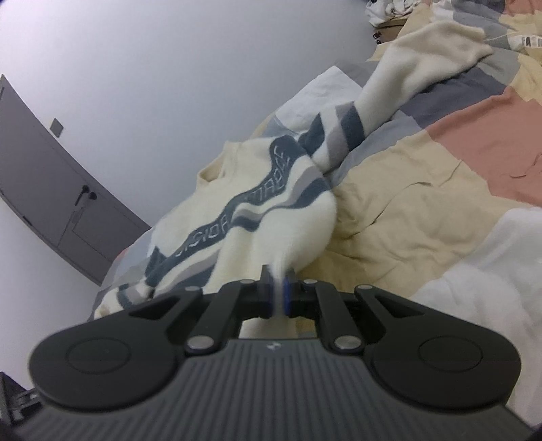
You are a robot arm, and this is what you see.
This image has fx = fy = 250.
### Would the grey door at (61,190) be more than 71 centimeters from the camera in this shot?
yes

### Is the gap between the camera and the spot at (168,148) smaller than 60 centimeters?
no

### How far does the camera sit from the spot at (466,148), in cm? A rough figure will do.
about 23 centimeters

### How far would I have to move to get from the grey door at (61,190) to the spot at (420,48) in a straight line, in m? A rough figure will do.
about 1.84 meters

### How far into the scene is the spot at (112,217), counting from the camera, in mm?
about 1340 millimeters

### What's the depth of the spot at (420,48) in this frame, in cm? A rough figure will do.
about 28 centimeters

